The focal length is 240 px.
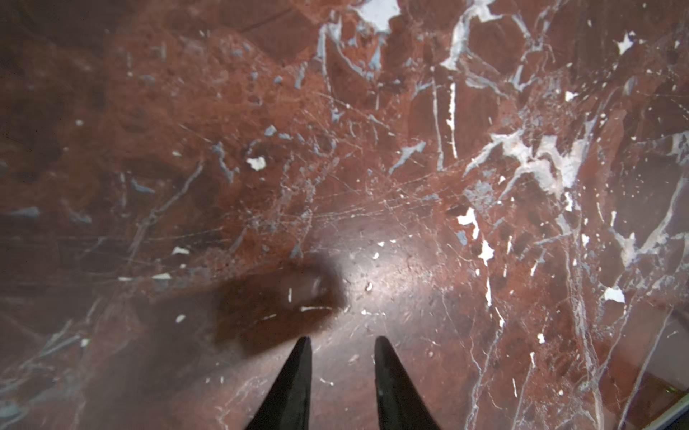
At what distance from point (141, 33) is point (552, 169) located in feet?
0.66

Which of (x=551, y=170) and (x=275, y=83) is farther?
(x=551, y=170)

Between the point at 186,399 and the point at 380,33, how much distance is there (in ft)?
0.54

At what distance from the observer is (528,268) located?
14.7 centimetres

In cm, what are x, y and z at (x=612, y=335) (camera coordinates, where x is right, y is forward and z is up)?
(20.7, 18.5, -8.7)

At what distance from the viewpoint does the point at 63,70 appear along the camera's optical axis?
0.07 meters

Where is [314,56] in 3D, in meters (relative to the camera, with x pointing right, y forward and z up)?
(-0.011, 0.094, 0.058)

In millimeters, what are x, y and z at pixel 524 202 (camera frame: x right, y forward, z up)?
(104, 138, 6)

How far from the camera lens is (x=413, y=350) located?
132mm

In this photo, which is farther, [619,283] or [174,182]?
[619,283]

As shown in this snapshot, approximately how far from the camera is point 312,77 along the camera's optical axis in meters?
0.10

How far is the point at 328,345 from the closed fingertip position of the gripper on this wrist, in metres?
0.02

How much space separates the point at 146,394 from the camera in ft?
0.32

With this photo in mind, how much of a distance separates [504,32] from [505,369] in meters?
0.18

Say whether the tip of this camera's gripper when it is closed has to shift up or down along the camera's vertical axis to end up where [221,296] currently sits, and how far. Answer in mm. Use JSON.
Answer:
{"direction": "up", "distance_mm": 20}

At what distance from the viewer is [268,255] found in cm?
10.1

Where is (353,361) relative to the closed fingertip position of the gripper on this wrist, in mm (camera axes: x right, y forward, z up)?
(6, 27, -18)

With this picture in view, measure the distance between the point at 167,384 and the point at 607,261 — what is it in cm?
26.8

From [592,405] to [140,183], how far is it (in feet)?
1.08

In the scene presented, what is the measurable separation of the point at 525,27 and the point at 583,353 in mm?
210

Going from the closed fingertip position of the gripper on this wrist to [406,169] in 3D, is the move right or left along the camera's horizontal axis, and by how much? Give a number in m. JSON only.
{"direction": "right", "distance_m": 0.031}

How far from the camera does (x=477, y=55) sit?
11.5cm

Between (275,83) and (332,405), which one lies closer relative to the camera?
(275,83)

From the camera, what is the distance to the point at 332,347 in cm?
11.7

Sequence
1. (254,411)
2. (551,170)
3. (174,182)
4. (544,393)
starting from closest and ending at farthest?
(174,182), (254,411), (551,170), (544,393)

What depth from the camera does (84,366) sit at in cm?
8.8

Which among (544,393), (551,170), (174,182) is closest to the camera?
(174,182)
